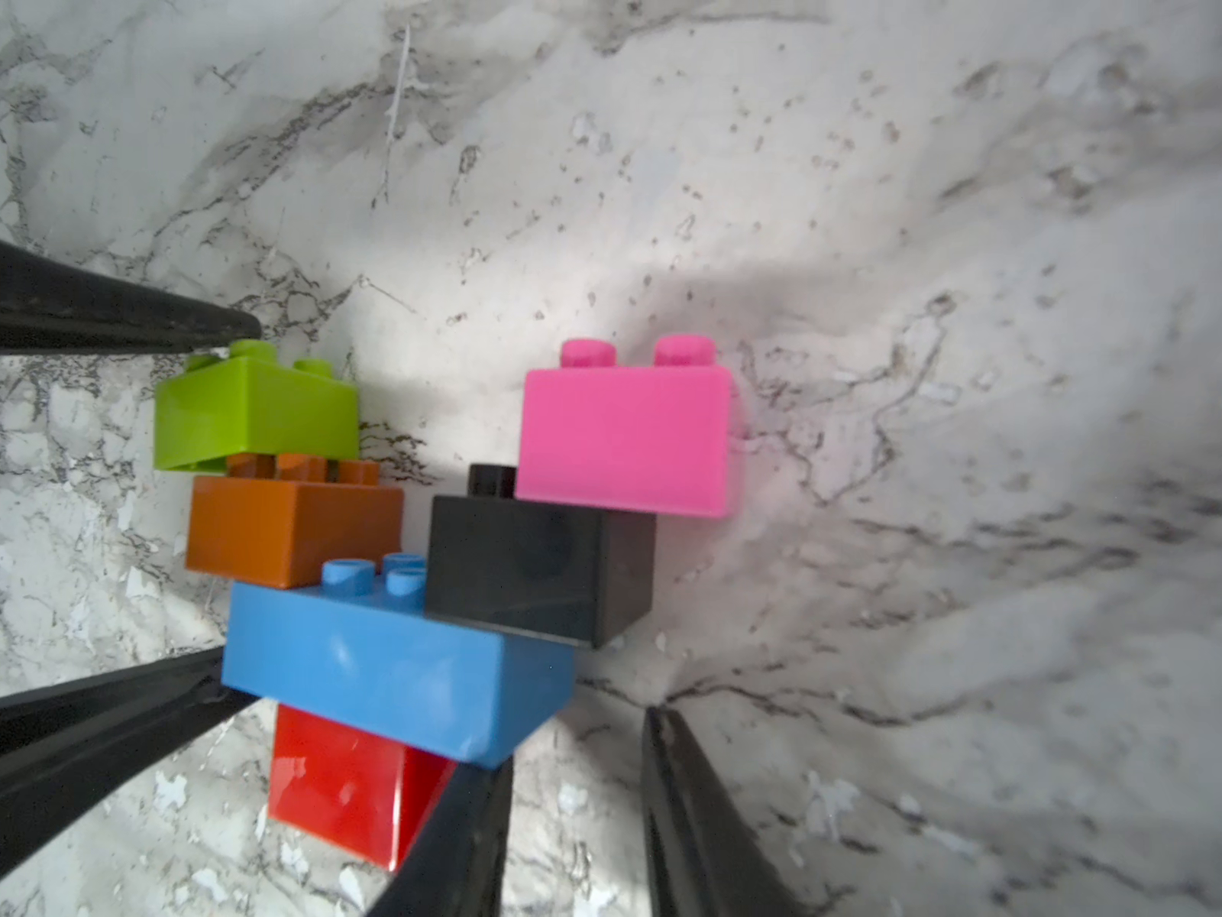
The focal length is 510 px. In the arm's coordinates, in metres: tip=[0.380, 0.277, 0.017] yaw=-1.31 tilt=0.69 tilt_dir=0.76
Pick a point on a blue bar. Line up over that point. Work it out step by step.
Blue bar: pixel (386, 675)
Going straight down, the gripper lands at: (588, 729)
Error right in the image ≈ -0.024 m
Error up in the image ≈ 0.015 m
Image right, in the arm's axes = (cos(yaw), sin(yaw)) = (cos(-1.31), sin(-1.31)) = (0.258, -0.966)
Image up, in the arm's axes = (-sin(yaw), cos(yaw)) = (0.966, 0.258)
Move = error right × image right + error up × image up = -0.024 × (0.258, -0.966) + 0.015 × (0.966, 0.258) = (0.008, 0.027) m
Goal = tip + move = (0.380, 0.277) + (0.008, 0.027) = (0.388, 0.304) m
Length of the move = √(0.008² + 0.027²) = 0.028 m
Already lined up (within 0.02 m)? 0.028 ≥ 0.02, so no
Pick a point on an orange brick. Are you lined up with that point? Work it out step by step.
Orange brick: pixel (282, 524)
Going straight down, the gripper lands at: (588, 729)
Error right in the image ≈ -0.052 m
Error up in the image ≈ 0.038 m
Image right, in the arm's axes = (cos(yaw), sin(yaw)) = (cos(-1.31), sin(-1.31)) = (0.258, -0.966)
Image up, in the arm's axes = (-sin(yaw), cos(yaw)) = (0.966, 0.258)
Move = error right × image right + error up × image up = -0.052 × (0.258, -0.966) + 0.038 × (0.966, 0.258) = (0.023, 0.060) m
Goal = tip + move = (0.380, 0.277) + (0.023, 0.060) = (0.403, 0.337) m
Length of the move = √(0.023² + 0.060²) = 0.064 m
Lined up (within 0.02 m)? 0.064 ≥ 0.02, so no
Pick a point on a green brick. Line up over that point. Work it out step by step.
Green brick: pixel (250, 413)
Going straight down, the gripper lands at: (588, 729)
Error right in the image ≈ -0.064 m
Error up in the image ≈ 0.059 m
Image right, in the arm's axes = (cos(yaw), sin(yaw)) = (cos(-1.31), sin(-1.31)) = (0.258, -0.966)
Image up, in the arm's axes = (-sin(yaw), cos(yaw)) = (0.966, 0.258)
Move = error right × image right + error up × image up = -0.064 × (0.258, -0.966) + 0.059 × (0.966, 0.258) = (0.040, 0.077) m
Goal = tip + move = (0.380, 0.277) + (0.040, 0.077) = (0.420, 0.354) m
Length of the move = √(0.040² + 0.077²) = 0.087 m
Already lined up (within 0.02 m)? 0.087 ≥ 0.02, so no
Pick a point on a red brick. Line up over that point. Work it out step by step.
Red brick: pixel (346, 785)
Going straight down, the gripper lands at: (588, 729)
Error right in the image ≈ -0.039 m
Error up in the image ≈ -0.006 m
Image right, in the arm's axes = (cos(yaw), sin(yaw)) = (cos(-1.31), sin(-1.31)) = (0.258, -0.966)
Image up, in the arm's axes = (-sin(yaw), cos(yaw)) = (0.966, 0.258)
Move = error right × image right + error up × image up = -0.039 × (0.258, -0.966) + (-0.006) × (0.966, 0.258) = (-0.016, 0.036) m
Goal = tip + move = (0.380, 0.277) + (-0.016, 0.036) = (0.364, 0.313) m
Length of the move = √((-0.016)² + 0.036²) = 0.039 m
Already lined up (within 0.02 m)? 0.039 ≥ 0.02, so no
